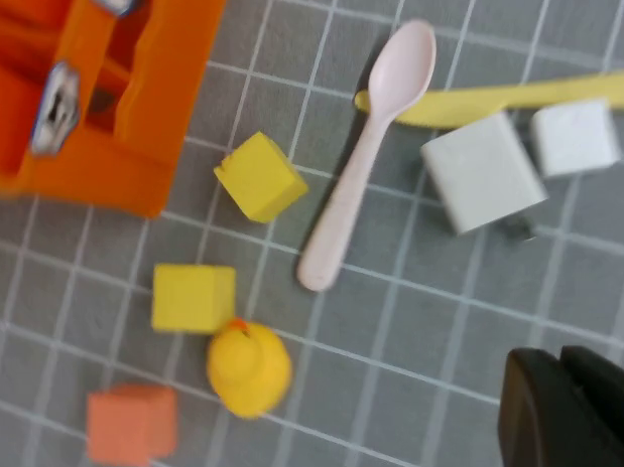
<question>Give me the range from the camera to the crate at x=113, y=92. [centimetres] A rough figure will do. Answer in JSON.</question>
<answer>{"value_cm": 31}</answer>
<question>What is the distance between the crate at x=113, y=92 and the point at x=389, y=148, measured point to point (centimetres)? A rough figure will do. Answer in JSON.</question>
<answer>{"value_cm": 15}</answer>
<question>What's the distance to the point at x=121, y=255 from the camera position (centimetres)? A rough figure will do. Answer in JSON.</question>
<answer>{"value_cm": 39}</answer>
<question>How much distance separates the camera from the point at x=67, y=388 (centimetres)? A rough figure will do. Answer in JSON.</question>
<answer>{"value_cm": 40}</answer>
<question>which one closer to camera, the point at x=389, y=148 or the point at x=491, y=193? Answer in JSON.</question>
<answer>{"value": "point at x=491, y=193"}</answer>
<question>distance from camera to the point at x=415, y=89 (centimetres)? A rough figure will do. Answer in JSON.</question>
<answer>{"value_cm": 35}</answer>
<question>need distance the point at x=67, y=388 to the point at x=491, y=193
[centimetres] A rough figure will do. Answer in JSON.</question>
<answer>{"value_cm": 29}</answer>
